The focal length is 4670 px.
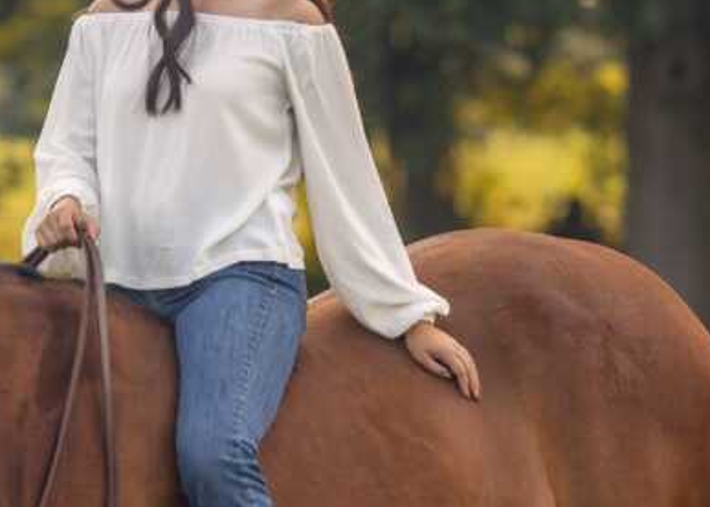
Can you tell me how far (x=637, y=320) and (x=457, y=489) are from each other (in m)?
1.01

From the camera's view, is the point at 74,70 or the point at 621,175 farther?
the point at 621,175

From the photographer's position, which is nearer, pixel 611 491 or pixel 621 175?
pixel 611 491

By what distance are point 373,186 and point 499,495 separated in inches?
29.9

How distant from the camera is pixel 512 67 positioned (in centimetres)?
4434

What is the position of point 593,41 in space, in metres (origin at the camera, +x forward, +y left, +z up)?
(41.77, -2.13, 1.89)

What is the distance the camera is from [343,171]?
9873 millimetres

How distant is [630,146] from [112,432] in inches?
1065

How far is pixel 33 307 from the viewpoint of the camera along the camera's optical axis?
30.6ft

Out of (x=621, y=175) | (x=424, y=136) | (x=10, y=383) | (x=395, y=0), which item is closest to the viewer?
(x=10, y=383)

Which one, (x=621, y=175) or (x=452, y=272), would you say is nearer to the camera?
(x=452, y=272)

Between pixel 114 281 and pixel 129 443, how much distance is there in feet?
2.10

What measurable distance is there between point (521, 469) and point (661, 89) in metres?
25.2

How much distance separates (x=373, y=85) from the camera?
3510cm

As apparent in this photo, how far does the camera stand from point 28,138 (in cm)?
4377

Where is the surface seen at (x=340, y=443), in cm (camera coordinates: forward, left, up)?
(980, 3, -40)

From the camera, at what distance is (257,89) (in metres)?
9.54

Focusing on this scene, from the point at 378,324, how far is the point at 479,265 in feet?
2.64

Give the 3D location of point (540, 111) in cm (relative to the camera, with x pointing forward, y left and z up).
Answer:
(4707, -186, 143)

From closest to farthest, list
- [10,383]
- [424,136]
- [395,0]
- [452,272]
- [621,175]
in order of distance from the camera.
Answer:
[10,383], [452,272], [395,0], [424,136], [621,175]

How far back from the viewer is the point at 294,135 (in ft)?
32.2

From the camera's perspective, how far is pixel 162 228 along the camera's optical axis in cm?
957

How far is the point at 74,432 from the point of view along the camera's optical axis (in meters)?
9.09
